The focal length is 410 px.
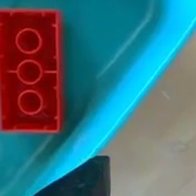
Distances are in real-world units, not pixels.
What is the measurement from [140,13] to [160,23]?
0.01 m

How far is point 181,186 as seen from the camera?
243 millimetres

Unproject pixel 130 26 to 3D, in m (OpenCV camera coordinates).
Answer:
(0.019, -0.041, 0.236)

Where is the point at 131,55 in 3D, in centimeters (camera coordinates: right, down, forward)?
(2.0, -2.4, 23.3)

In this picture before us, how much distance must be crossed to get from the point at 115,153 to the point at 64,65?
6.0 cm

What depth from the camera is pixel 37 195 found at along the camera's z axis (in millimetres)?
83

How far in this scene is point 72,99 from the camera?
24.4 cm

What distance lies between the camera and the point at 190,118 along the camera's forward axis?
0.24 meters

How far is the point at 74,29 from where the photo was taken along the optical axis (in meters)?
0.24

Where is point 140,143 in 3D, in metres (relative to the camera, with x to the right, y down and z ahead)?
(0.026, 0.028, 0.243)

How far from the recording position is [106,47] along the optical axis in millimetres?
238

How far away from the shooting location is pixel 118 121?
0.16 meters

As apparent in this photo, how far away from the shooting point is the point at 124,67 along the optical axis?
23.4 cm

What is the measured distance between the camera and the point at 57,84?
0.22 meters
